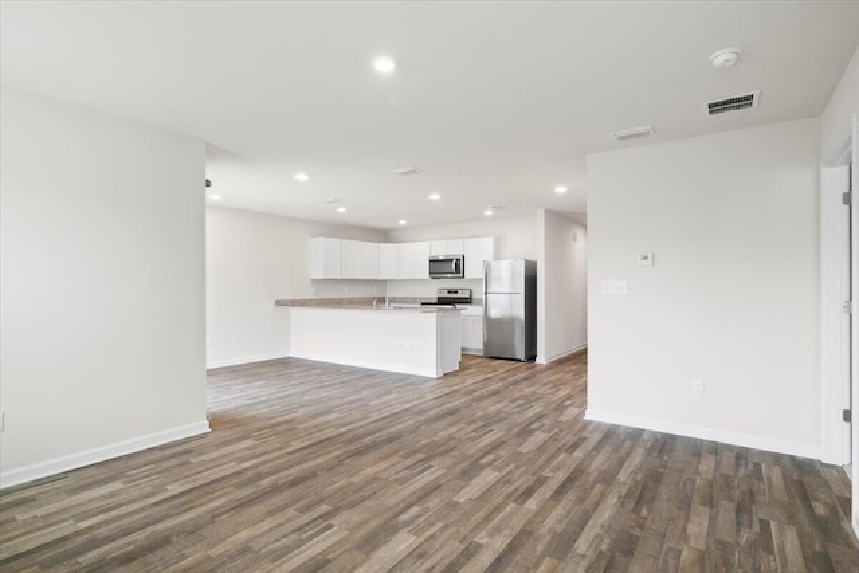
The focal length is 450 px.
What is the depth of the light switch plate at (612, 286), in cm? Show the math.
Edges: (601, 287), (627, 287)
True size ≈ 23.3 cm
Size in pixels = 627 − 601 = 26 px
Distance = focal length × true size / size in pixels = 450 × 23.3 / 26 = 403.3 cm
